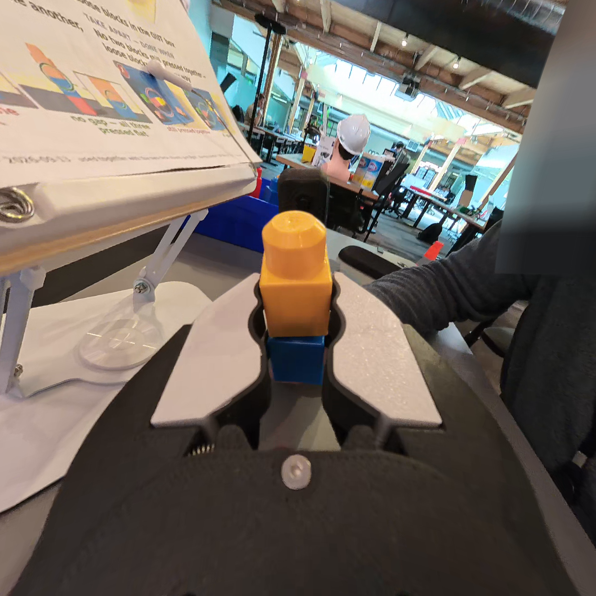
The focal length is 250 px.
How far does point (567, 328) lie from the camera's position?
304 mm

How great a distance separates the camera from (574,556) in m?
0.222

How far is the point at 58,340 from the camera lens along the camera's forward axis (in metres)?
0.221

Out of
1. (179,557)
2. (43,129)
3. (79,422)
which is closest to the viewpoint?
(179,557)

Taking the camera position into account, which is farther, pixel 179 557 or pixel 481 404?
pixel 481 404

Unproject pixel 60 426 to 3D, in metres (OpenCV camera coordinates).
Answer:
(-0.165, 0.089, 0.174)

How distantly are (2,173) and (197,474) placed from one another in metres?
0.095

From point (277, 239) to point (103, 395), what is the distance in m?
0.204

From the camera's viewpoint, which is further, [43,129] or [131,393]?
[43,129]

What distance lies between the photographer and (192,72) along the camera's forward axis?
21.4 centimetres

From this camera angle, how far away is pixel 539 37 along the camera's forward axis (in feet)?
9.181

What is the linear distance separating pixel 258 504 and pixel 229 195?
0.225 meters

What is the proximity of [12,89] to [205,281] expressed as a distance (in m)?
0.286

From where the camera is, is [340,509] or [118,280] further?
[118,280]

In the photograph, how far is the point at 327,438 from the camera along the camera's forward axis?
0.235m

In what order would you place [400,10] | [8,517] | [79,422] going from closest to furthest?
[8,517] < [79,422] < [400,10]

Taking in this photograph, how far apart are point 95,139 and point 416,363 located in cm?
15.2

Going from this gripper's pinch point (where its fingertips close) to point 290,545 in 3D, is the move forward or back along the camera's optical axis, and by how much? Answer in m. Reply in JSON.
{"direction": "back", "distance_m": 0.102}

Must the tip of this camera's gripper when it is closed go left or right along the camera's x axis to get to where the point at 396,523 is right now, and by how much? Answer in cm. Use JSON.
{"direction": "right", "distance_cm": 1.7}

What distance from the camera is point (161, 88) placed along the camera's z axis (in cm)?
17.2

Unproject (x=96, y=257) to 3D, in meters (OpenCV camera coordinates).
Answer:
(-0.269, -0.054, 0.333)

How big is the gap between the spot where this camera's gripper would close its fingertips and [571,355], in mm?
367

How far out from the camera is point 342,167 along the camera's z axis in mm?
1694

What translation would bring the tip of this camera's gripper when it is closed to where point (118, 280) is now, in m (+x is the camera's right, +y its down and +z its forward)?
(-0.224, -0.012, 0.169)

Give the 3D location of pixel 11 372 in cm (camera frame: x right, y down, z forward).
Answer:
(-17.7, 4.6, 15.4)

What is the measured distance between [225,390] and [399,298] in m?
0.351

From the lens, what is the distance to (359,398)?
0.067 m
